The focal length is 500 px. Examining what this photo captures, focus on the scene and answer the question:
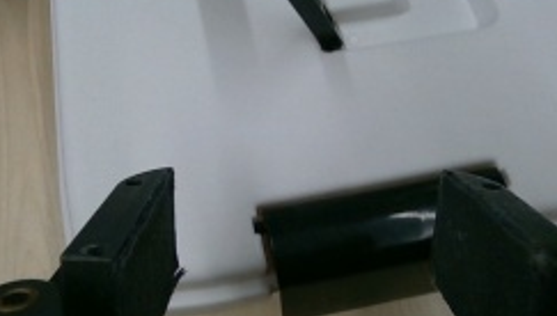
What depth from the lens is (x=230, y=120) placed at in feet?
0.49

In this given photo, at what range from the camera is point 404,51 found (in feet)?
0.52

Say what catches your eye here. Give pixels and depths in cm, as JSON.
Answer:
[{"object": "black latch", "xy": [367, 237], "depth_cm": 13.5}, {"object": "white box", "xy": [230, 99], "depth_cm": 15.1}]

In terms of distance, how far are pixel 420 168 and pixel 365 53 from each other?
0.132 feet

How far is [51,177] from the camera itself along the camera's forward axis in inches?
11.49

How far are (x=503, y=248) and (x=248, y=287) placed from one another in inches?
2.98

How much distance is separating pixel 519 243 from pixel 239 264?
0.08 m

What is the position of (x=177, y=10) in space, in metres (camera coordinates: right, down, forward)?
(-0.034, -0.049, 0.164)

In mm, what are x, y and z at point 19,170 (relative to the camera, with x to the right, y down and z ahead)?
(-157, 8, 293)

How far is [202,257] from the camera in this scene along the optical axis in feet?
0.44

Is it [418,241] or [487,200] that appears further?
[418,241]

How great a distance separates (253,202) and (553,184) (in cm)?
8.5

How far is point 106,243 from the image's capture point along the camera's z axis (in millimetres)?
70

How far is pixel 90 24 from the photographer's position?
16.3 cm

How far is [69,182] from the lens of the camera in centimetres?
14.1

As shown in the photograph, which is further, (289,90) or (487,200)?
(289,90)

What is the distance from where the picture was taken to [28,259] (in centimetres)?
27.4

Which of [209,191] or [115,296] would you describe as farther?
[209,191]
